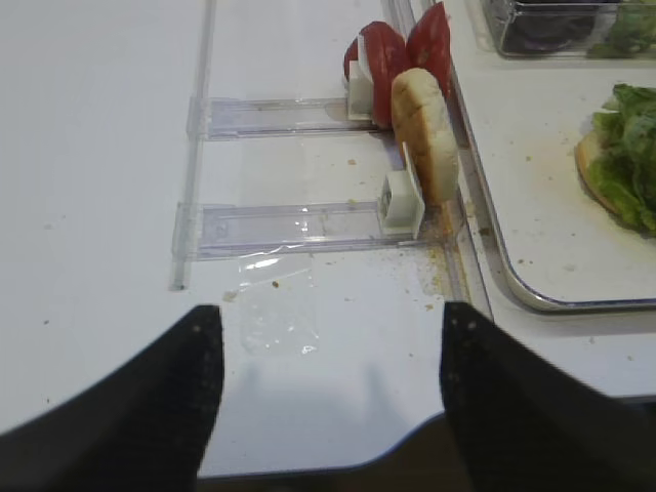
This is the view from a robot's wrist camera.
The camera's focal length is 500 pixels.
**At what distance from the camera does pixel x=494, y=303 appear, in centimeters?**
Maybe 30.1 centimeters.

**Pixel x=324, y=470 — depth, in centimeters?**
25.0 centimeters.

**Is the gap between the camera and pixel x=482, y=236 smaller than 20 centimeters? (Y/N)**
N.

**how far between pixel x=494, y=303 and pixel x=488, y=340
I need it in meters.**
I'd say 0.218 meters.

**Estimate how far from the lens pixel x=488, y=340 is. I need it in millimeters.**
95 millimeters or so.

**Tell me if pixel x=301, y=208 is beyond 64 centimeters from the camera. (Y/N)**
N.

